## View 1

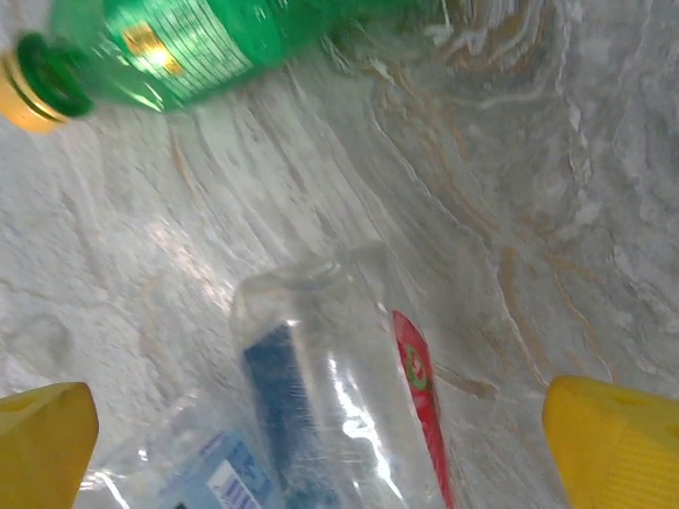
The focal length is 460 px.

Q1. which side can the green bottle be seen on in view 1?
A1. left

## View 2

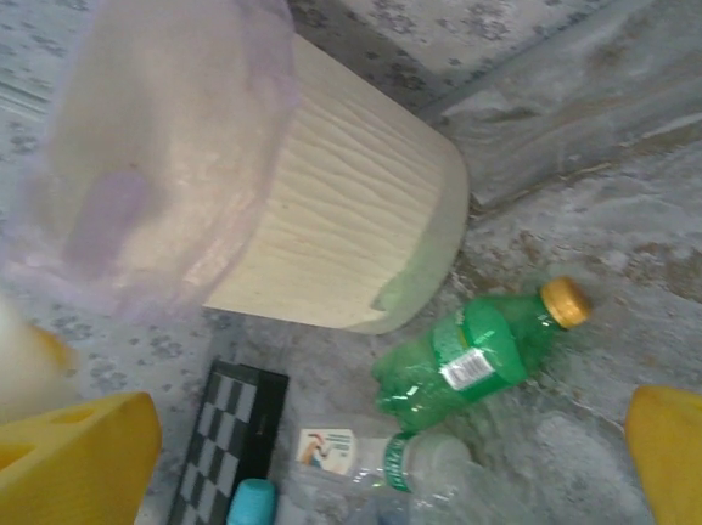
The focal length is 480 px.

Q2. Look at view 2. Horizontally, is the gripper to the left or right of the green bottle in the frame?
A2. left

